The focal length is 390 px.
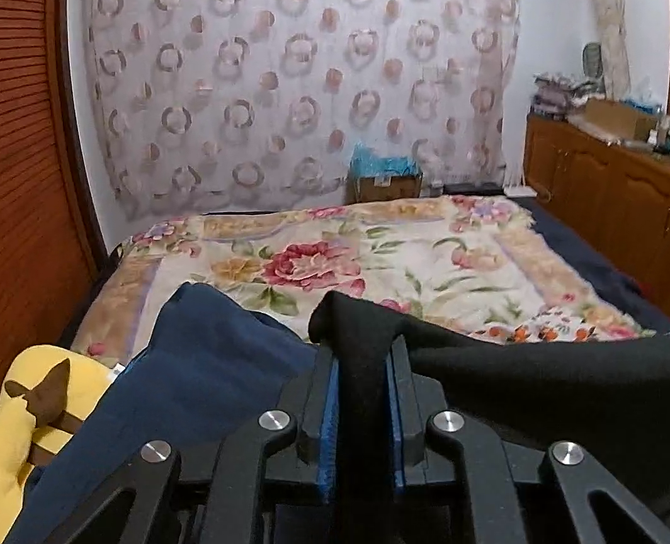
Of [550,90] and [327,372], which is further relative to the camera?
[550,90]

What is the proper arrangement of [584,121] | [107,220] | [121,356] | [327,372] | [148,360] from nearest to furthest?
[327,372] < [148,360] < [121,356] < [584,121] < [107,220]

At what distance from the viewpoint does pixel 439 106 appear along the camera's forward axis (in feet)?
5.66

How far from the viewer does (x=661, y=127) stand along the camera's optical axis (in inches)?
46.25

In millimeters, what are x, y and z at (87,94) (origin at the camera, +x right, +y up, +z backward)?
(-1227, 835, -1480)

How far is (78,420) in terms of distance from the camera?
35.0 centimetres

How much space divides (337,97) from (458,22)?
70.1 cm

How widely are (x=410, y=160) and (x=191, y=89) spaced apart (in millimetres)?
1099

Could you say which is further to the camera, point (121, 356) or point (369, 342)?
point (121, 356)

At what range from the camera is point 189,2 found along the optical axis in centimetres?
135.9

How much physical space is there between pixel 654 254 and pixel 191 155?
2.05 metres

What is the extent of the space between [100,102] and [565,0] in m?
2.46

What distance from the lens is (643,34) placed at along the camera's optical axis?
3.815 feet

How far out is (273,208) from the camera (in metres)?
1.91

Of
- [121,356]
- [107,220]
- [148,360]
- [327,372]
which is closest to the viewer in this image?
[327,372]

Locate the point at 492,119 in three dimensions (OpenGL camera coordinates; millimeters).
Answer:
(784, 766, -1745)

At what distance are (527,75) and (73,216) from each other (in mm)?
2074

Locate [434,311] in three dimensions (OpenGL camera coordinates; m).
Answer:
(0.202, -0.083, -0.781)

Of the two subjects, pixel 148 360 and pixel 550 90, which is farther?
pixel 550 90

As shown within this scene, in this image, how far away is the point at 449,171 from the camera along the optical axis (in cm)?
186.4

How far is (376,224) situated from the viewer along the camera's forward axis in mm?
1153

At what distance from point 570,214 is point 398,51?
1.13 meters

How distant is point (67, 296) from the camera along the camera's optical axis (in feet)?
2.75
